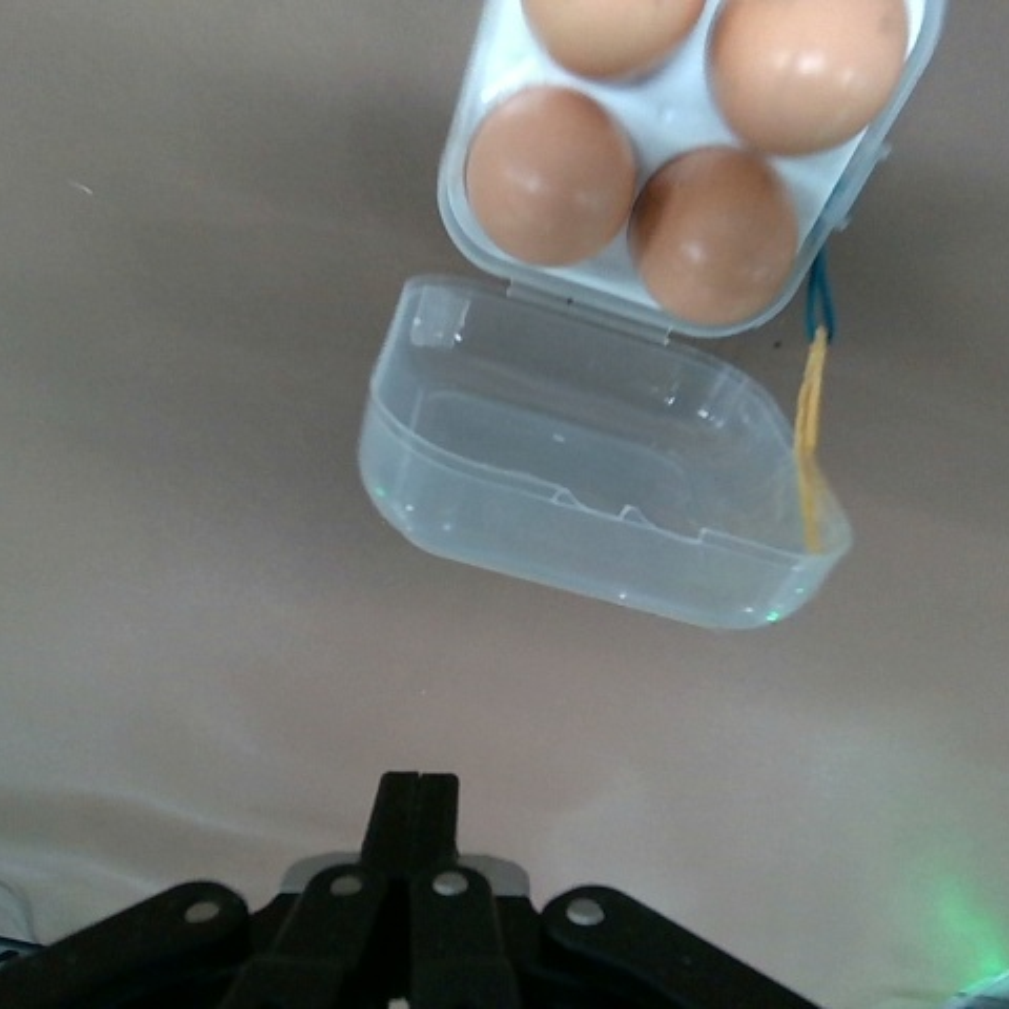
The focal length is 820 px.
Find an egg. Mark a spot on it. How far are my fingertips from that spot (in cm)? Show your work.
Where the fingertips would meet: at (417, 821), depth ≈ 16.4 cm
Egg: at (547, 177), depth ≈ 19.8 cm
Ahead = object depth - fingertip depth = 19.8 - 16.4 = 3.4 cm
Right of the fingertips ≈ 2.9 cm
Down from the fingertips ≈ -14.4 cm
Straight-line distance = √(ahead² + right² + down²) = √(3.4² + 2.9² + (-14.4)²) = 15.1 cm
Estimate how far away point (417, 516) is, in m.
0.173
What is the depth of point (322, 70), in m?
0.225
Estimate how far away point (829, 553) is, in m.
0.197
